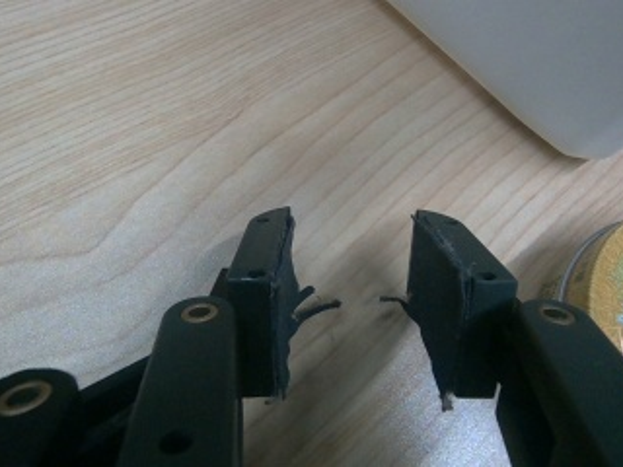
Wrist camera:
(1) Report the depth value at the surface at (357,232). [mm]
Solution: 119mm.
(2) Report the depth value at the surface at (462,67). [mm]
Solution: 140mm.
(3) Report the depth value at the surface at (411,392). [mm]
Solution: 103mm.
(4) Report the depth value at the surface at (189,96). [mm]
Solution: 131mm.
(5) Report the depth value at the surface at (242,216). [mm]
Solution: 117mm.
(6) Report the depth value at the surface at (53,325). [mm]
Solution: 100mm.
